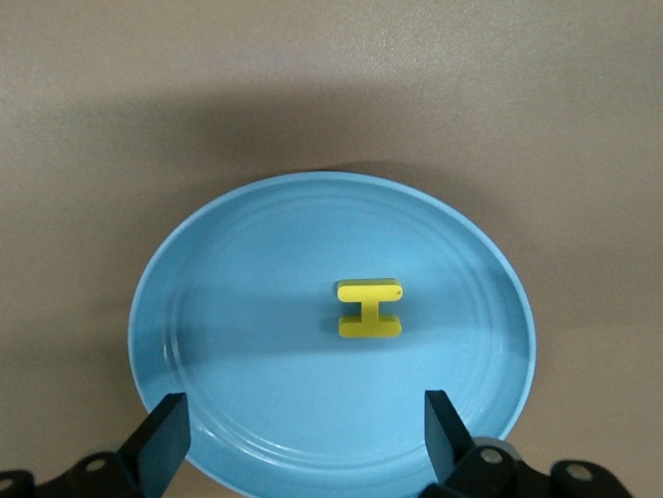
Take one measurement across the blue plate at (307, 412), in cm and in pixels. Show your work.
Physical size ≈ 19.1 cm
Edges: (128, 335), (534, 335)
Size in pixels = 534 − 128 = 406 px
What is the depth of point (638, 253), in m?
0.20
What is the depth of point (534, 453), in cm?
24.3
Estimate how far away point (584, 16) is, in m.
0.16
